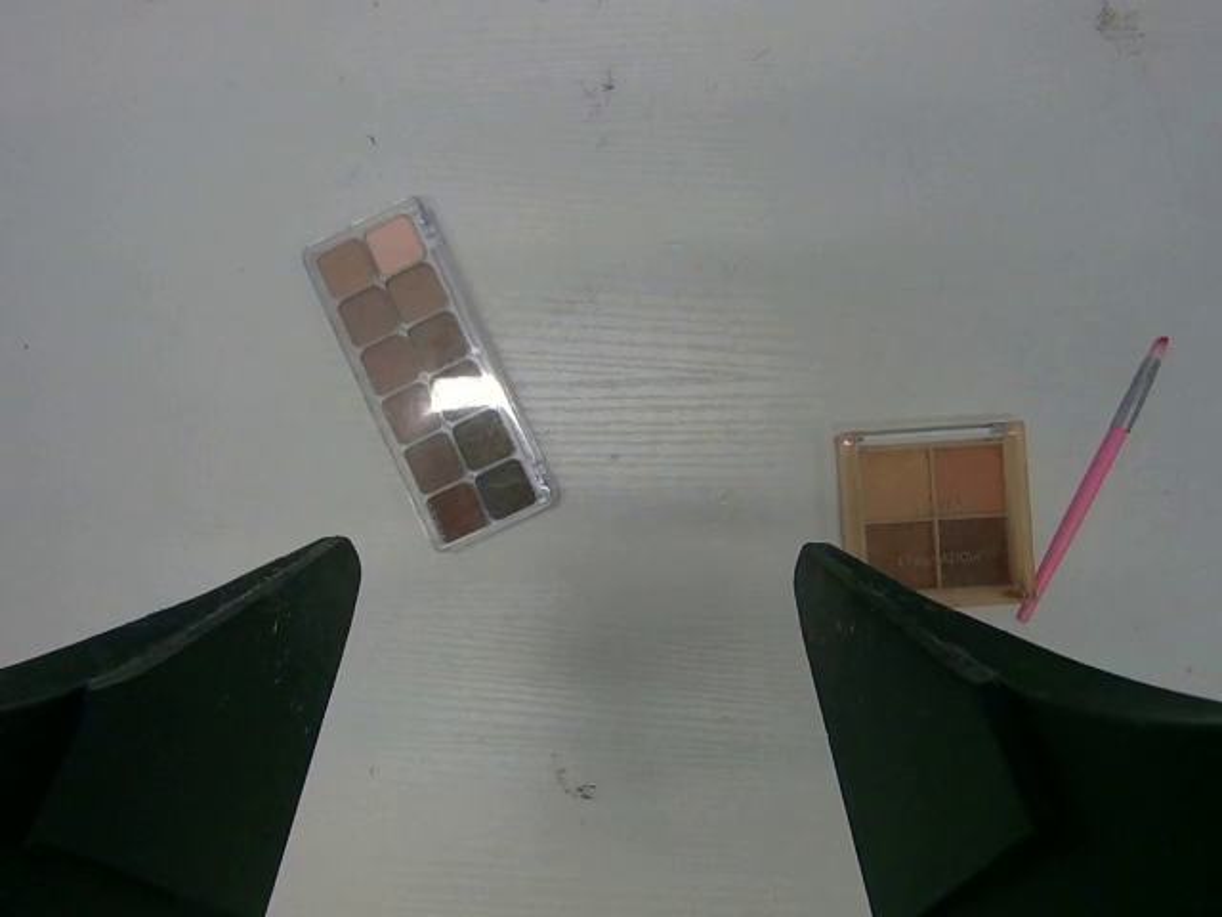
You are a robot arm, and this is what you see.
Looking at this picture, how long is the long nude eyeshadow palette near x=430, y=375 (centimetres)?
13.2 centimetres

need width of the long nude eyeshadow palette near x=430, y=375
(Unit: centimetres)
5.4 centimetres

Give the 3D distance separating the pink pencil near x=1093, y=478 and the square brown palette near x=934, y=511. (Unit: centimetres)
6.2 centimetres

